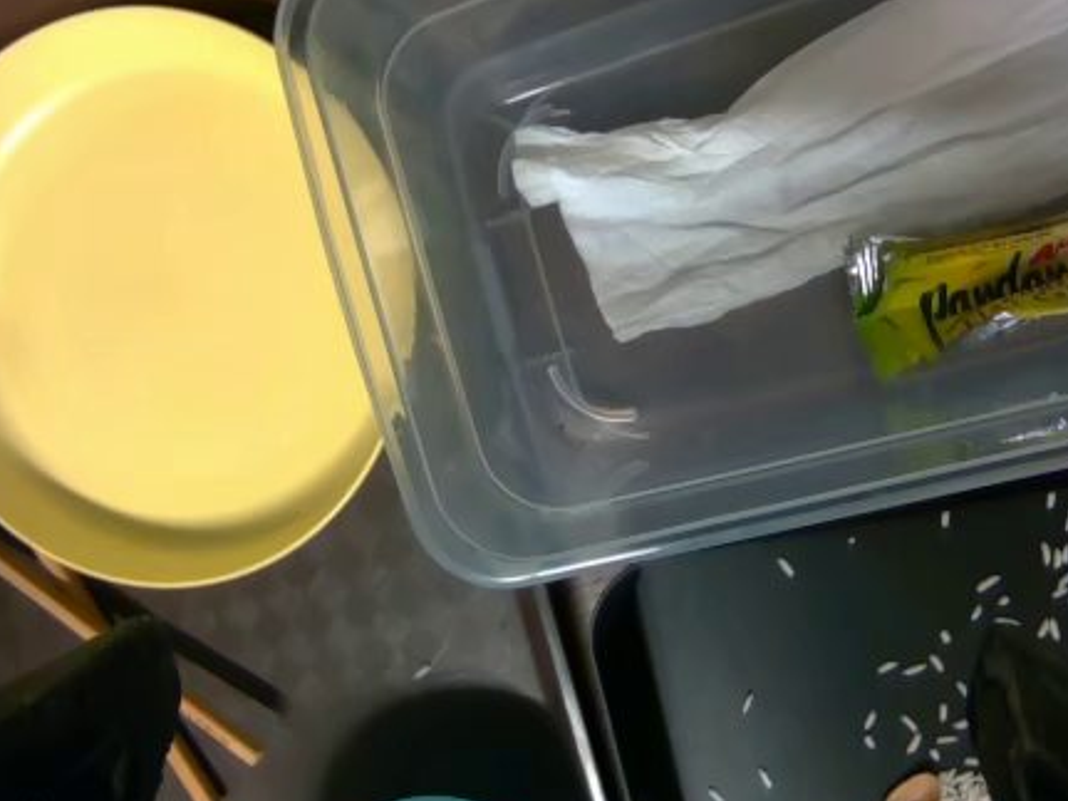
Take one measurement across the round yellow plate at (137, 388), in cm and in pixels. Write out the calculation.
Actual size ≈ 18.5 cm
Edge pixels: (38, 29), (192, 584)
Size in the image = √((192 − 38)² + (584 − 29)²) = 576 px
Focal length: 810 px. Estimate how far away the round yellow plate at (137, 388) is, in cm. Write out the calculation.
Distance = focal length × actual size / size in the image = 810 × 18.5 / 576 = 26.0 cm
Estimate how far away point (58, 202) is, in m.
0.277
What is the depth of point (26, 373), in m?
0.287
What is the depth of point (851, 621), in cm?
25.2
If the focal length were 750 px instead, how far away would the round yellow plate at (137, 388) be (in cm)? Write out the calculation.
Distance = focal length × actual size / size in the image = 750 × 18.5 / 576 = 24.1 cm
